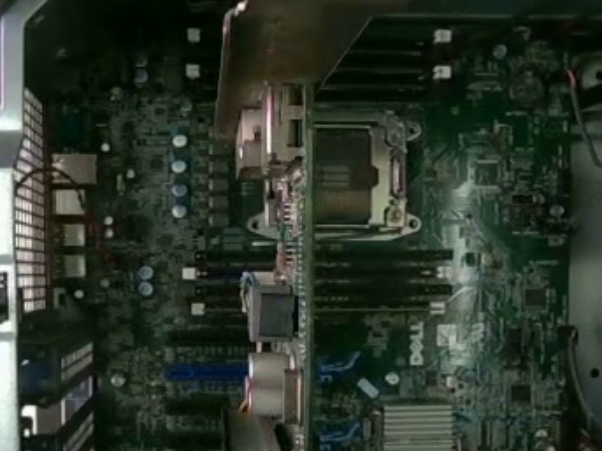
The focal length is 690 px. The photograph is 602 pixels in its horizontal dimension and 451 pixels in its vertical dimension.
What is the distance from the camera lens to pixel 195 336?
0.403 m

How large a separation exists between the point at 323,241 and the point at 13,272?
0.205m

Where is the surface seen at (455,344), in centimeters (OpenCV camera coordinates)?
(9.2, 7.3, 42.4)

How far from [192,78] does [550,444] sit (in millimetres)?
306

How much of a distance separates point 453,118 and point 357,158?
6.4 cm

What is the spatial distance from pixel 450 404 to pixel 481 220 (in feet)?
0.369

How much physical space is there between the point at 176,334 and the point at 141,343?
0.87 inches

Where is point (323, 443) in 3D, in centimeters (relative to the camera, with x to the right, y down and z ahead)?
(1.4, 12.9, 40.2)

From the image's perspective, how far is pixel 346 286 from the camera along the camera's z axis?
41.6 centimetres

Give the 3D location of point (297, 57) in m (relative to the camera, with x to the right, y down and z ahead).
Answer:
(-0.001, -0.031, 0.132)

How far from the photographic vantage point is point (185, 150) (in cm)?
41.1

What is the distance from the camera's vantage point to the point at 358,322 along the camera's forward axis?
1.369 ft

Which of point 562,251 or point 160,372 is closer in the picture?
point 160,372

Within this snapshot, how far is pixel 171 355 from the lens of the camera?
1.319ft

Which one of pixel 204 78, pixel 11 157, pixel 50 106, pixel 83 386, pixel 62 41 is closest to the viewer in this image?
pixel 11 157

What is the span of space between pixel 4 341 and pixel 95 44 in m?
0.220

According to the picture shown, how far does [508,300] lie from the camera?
0.430 m

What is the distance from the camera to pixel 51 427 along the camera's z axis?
29.3cm

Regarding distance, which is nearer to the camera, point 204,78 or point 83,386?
point 83,386

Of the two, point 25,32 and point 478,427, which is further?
point 478,427

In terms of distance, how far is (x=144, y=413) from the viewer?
0.398 m

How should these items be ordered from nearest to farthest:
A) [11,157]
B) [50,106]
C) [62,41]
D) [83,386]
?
[11,157] → [62,41] → [83,386] → [50,106]

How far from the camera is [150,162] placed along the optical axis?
408 mm
